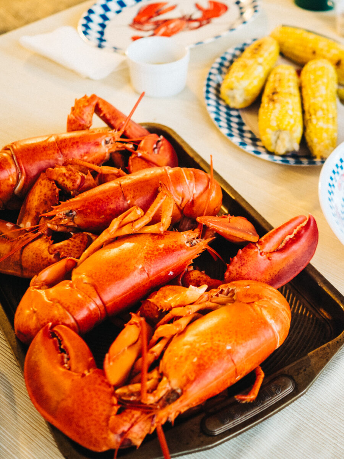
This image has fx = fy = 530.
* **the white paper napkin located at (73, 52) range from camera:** 74 cm.
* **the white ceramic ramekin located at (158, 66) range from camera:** 66 cm.
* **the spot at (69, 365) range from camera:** 42 cm.
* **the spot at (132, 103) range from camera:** 71 cm.
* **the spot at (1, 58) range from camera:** 76 cm.
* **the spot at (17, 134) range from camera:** 66 cm.
